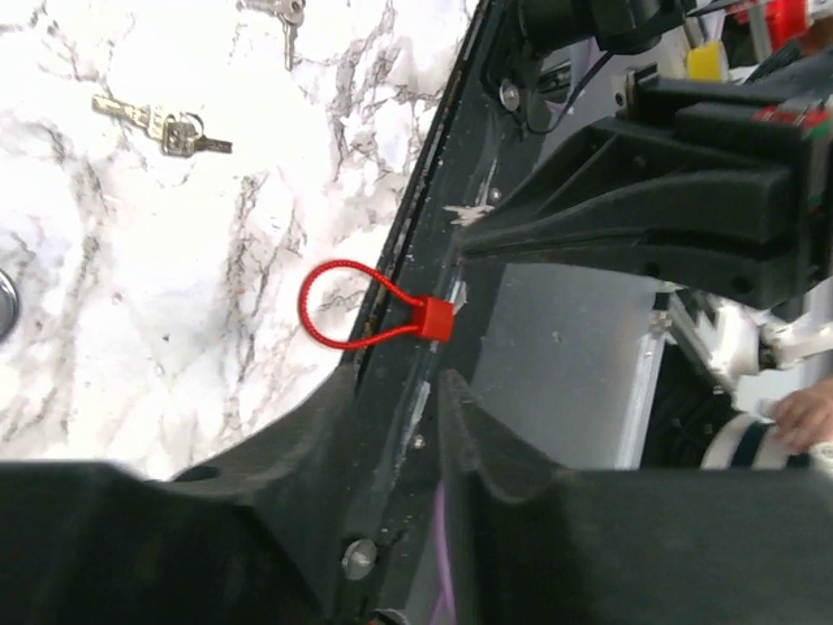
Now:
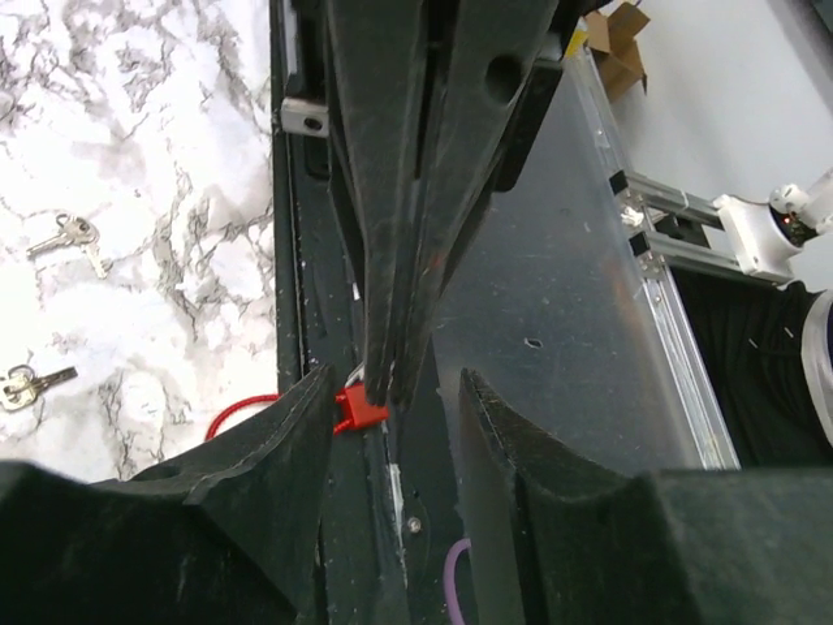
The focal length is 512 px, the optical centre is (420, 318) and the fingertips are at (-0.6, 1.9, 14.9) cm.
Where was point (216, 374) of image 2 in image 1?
[337, 223]
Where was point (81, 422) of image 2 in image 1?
[217, 201]
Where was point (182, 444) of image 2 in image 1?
[286, 273]
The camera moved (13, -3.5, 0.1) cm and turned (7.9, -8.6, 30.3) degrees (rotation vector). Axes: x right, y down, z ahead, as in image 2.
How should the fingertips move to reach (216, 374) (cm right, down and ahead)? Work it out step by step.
Match in image 1: (337, 223)
Lens distortion: small
With the camera's turn undone = (337, 223) rotated by (-7.9, 8.6, -30.3) degrees = (394, 326)
Disparity in x = 394 - 216 = 178 px
Pixels from centre = 394 - 420 = -26 px
Depth = (focal length × move right - pixels from centre × move ahead) / disparity = (512 × 13 - (-26) × 0.1) / 178 = (6656 - (-2.6)) / 178 = 6658.6 / 178 = 37.4 cm
Right of the camera = (x - centre x) × depth / focal length = (216 - 420) × 37.4 / 512 = -14.9 cm
Down from the camera = (y - centre y) × depth / focal length = (374 - 318) × 37.4 / 512 = 4.1 cm
Offset = (right, down, depth) - fingertips = (-14.9, 4.1, 37.4) - (-0.6, 1.9, 14.9) = (-14.3, 2.2, 22.5) cm
Would the fingertips close on that exact spot? no
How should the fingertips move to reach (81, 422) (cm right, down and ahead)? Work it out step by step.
Match in image 1: (217, 201)
Lens distortion: small
With the camera's turn undone = (217, 201) rotated by (-7.9, 8.6, -30.3) degrees = (288, 366)
Disparity in x = 288 - 81 = 207 px
Pixels from centre = 288 - 420 = -132 px
Depth = (focal length × move right - pixels from centre × move ahead) / disparity = (512 × 13 - (-132) × 0.1) / 207 = (6656 - (-13.2)) / 207 = 6669.2 / 207 = 32.2 cm
Right of the camera ≈ -21.6 cm
Down from the camera ≈ 6.6 cm
Offset = (right, down, depth) - fingertips = (-21.6, 6.6, 32.2) - (-0.6, 1.9, 14.9) = (-21.0, 4.7, 17.3) cm
Would the fingertips close on that exact spot? no
